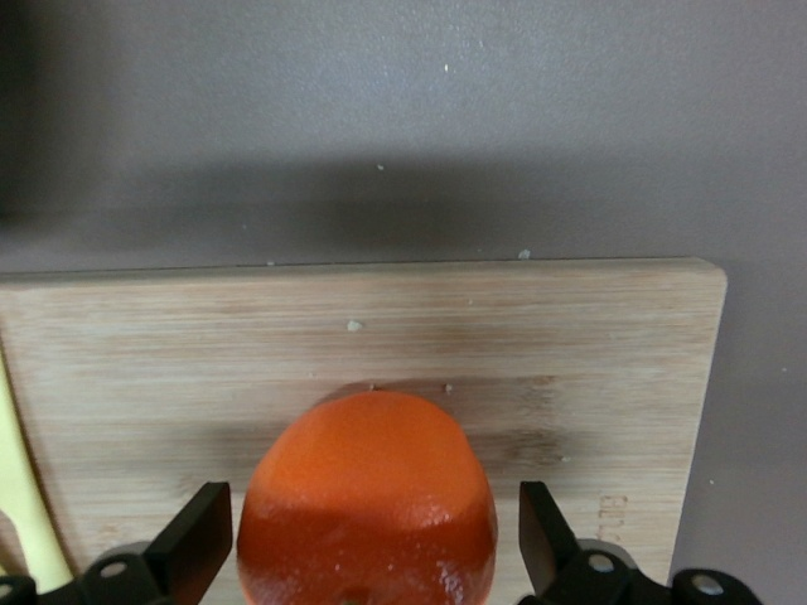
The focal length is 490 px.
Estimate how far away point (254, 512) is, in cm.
12.3
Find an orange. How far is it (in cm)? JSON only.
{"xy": [368, 504], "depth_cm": 11.6}
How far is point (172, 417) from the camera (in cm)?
16.5
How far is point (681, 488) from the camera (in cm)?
17.3
